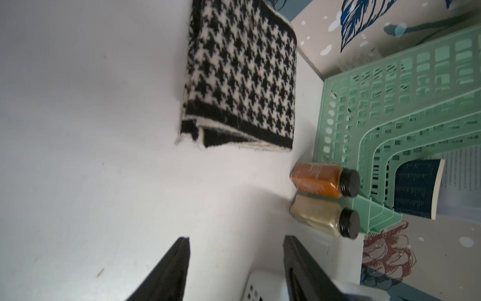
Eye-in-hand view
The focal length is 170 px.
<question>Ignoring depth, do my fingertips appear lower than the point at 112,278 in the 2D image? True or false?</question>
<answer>False</answer>
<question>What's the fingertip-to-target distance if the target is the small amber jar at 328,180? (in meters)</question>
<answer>Approx. 0.235 meters</answer>
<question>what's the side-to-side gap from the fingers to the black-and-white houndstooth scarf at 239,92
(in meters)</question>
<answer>0.002 meters right</answer>
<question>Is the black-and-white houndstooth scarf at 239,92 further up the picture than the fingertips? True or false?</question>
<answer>True</answer>
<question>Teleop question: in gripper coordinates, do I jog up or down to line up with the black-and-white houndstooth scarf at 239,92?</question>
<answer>Up</answer>
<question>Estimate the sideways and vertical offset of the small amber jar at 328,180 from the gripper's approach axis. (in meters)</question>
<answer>0.149 meters right and 0.082 meters down</answer>
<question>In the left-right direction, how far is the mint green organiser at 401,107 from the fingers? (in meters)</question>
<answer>0.281 meters right</answer>
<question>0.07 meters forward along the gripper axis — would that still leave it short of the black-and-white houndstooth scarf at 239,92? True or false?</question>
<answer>True</answer>
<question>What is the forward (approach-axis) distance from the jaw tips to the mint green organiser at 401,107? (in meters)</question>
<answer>Approx. 0.224 meters</answer>
